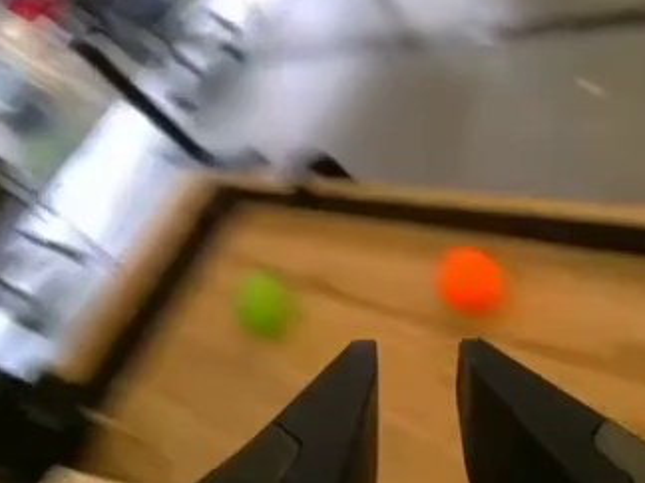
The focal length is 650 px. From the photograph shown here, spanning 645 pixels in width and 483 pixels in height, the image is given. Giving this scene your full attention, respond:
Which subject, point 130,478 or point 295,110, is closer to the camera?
point 130,478

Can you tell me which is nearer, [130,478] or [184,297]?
[130,478]

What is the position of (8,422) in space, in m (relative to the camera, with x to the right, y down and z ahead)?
(-0.325, 0.189, 0.686)

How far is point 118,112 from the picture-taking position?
3.691 metres

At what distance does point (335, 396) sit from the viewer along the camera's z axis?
82mm

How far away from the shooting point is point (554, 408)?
7.6 centimetres

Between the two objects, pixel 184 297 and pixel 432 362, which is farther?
pixel 184 297

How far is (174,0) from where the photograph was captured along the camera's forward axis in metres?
3.405

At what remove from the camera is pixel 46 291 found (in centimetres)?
302.3

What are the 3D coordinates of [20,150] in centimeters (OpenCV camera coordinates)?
(-158.4, -48.1, 351.3)

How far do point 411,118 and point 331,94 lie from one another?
52.9 cm

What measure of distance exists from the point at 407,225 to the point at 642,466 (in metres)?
0.586

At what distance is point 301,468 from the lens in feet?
0.208

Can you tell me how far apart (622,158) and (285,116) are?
1.537 meters

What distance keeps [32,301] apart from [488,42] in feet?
7.461

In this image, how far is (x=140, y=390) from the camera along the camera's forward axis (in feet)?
2.424

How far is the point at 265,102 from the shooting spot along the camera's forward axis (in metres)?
2.988

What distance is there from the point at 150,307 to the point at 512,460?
30.36 inches

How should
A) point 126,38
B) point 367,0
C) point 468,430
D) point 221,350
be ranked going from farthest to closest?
point 126,38, point 367,0, point 221,350, point 468,430

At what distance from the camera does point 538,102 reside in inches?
76.38

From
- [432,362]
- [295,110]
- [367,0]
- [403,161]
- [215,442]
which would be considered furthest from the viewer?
[367,0]

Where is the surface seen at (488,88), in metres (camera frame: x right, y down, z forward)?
(0.553, -0.506, 2.121)

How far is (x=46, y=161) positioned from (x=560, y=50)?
2716 millimetres
